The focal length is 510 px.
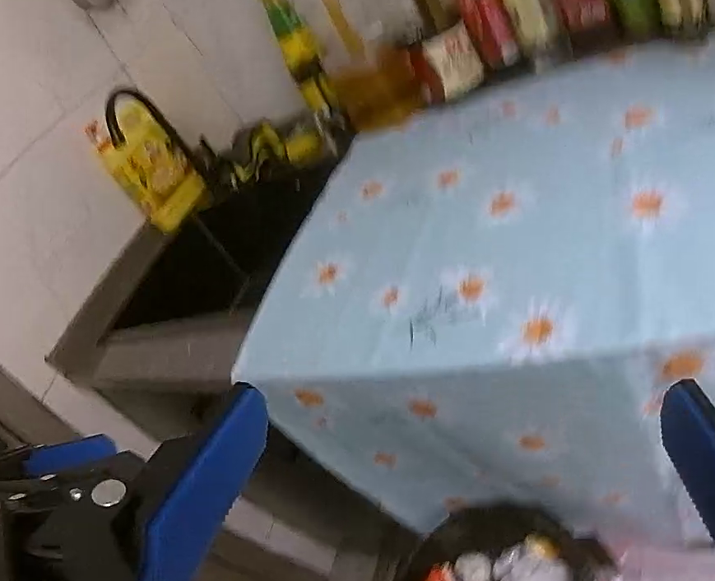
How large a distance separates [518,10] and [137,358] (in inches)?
26.02

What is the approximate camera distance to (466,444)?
431mm

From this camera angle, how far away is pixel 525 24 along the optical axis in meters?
0.536

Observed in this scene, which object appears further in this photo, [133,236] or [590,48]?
[133,236]

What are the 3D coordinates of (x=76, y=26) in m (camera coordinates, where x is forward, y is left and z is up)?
(0.813, 0.606, 0.504)

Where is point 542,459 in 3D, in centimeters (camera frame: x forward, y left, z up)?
(40.9, -15.8, -15.3)

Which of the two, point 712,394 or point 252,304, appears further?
point 252,304

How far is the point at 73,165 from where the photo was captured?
82.3cm

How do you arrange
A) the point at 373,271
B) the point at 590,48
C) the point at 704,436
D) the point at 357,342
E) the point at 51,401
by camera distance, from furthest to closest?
the point at 51,401 → the point at 590,48 → the point at 373,271 → the point at 357,342 → the point at 704,436

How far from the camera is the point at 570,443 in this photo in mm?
372

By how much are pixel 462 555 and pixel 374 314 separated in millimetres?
412

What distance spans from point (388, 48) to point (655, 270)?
1.641 ft

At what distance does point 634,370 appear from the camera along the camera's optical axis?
279mm

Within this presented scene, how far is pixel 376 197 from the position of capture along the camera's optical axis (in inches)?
22.28

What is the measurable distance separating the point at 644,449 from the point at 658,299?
0.505 feet

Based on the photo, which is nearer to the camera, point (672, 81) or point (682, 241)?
point (682, 241)

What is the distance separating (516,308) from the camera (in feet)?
1.111

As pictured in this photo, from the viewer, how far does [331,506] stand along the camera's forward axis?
1179 millimetres

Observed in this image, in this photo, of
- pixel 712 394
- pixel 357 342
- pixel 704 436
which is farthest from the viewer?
pixel 357 342

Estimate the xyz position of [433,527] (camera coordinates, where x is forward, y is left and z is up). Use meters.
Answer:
(0.661, -0.094, -0.340)

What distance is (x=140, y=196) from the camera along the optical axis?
89.2cm

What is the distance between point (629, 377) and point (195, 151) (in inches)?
34.80

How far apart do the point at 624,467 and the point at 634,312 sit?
18.6cm
